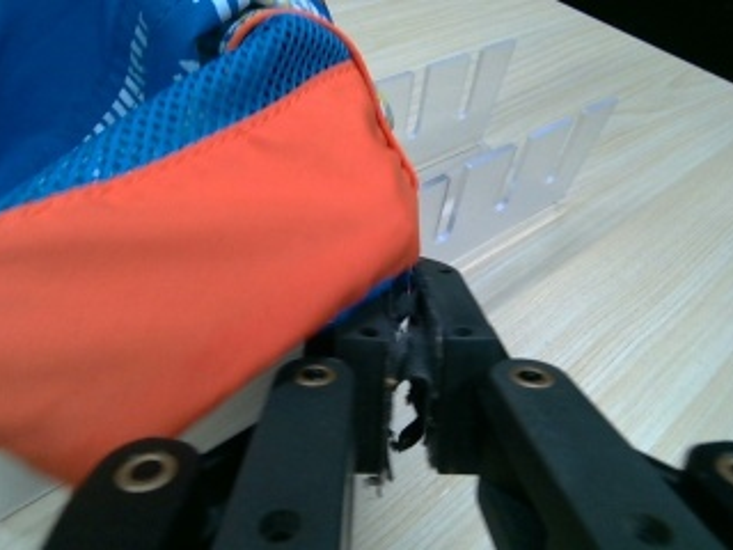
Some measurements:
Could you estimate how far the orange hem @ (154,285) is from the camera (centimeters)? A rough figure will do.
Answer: The depth is 7cm.
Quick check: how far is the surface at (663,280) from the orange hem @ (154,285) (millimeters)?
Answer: Roughly 270mm in a straight line.
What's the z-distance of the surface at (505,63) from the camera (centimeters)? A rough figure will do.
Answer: Its depth is about 28cm.
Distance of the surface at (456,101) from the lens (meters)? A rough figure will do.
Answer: That's 0.28m.
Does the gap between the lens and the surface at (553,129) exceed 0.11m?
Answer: yes
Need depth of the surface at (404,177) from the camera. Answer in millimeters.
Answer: Looks like 95mm.
